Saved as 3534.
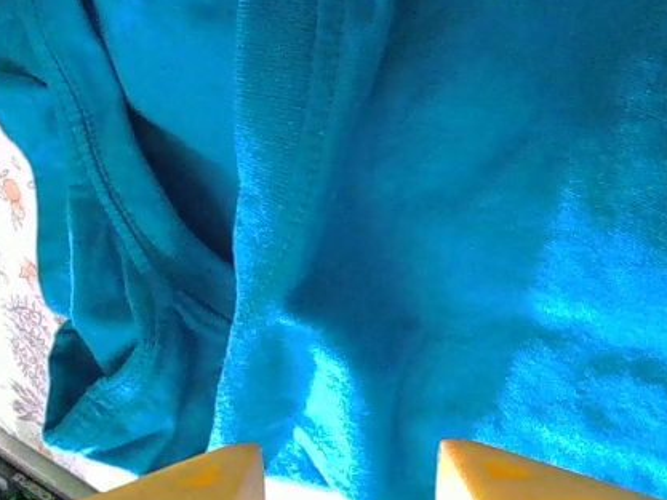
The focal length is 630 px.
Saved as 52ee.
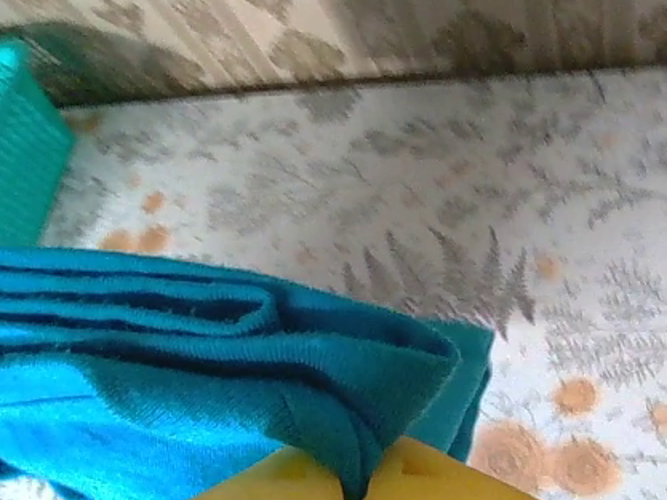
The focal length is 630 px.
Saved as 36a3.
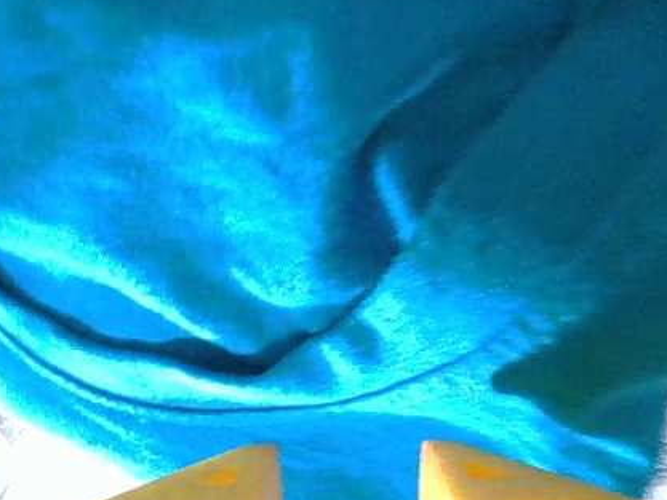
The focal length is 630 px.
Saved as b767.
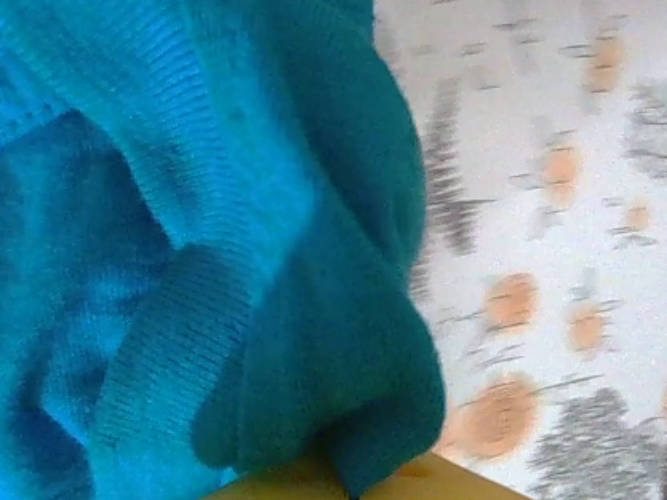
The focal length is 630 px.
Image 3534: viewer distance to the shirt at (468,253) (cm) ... 14.1
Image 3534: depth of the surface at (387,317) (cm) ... 15.4
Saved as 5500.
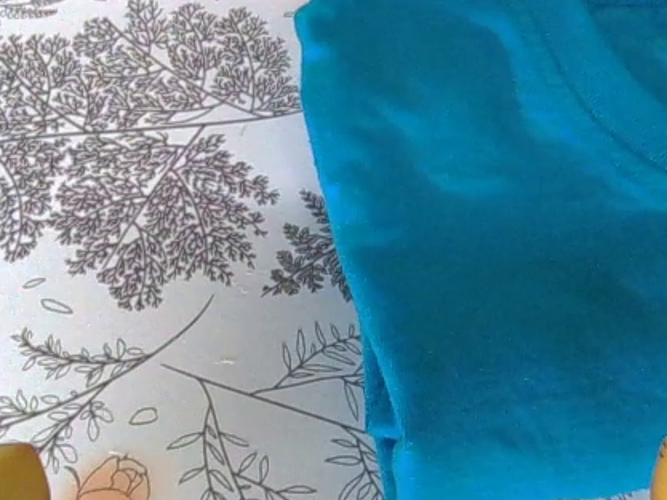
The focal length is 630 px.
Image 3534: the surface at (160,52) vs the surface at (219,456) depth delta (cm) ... 7.4
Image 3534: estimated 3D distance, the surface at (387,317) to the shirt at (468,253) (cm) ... 2.7
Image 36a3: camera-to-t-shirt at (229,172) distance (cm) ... 9.2
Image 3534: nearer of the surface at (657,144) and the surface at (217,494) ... surface at (217,494)
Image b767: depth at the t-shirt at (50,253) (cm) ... 11.6
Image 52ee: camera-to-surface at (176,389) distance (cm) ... 7.9
